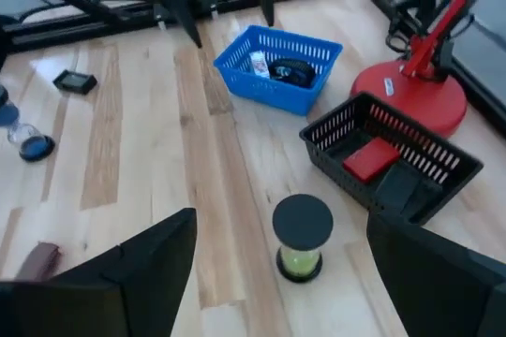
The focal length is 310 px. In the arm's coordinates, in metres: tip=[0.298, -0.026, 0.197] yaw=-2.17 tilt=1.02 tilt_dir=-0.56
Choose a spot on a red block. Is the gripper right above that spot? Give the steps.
Red block: at (371, 159)
Spot straight below the gripper: (282, 331)
Gap right in the image ≈ 0.114 m
Gap up in the image ≈ 0.176 m
Image right, in the arm's axes = (cos(yaw), sin(yaw)) = (cos(-2.17), sin(-2.17)) = (-0.564, -0.826)
Image up, in the arm's axes = (-sin(yaw), cos(yaw)) = (0.826, -0.564)
Move = gap right × image right + gap up × image up = 0.114 × (-0.564, -0.826) + 0.176 × (0.826, -0.564) = (0.081, -0.193) m
Goal = tip + move = (0.298, -0.026) + (0.081, -0.193) = (0.379, -0.219) m
Length of the move = √(0.081² + (-0.193)²) = 0.209 m
Lined up (within 0.02 m)? 0.209 ≥ 0.02, so no
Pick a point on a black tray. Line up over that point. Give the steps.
Black tray: at (363, 120)
Spot straight below the gripper: (282, 331)
Gap right in the image ≈ 0.117 m
Gap up in the image ≈ 0.238 m
Image right, in the arm's axes = (cos(yaw), sin(yaw)) = (cos(-2.17), sin(-2.17)) = (-0.564, -0.826)
Image up, in the arm's axes = (-sin(yaw), cos(yaw)) = (0.826, -0.564)
Move = gap right × image right + gap up × image up = 0.117 × (-0.564, -0.826) + 0.238 × (0.826, -0.564) = (0.131, -0.231) m
Goal = tip + move = (0.298, -0.026) + (0.131, -0.231) = (0.429, -0.257) m
Length of the move = √(0.131² + (-0.231)²) = 0.266 m
Lined up to begin with (within 0.02 m)? 0.266 ≥ 0.02, so no
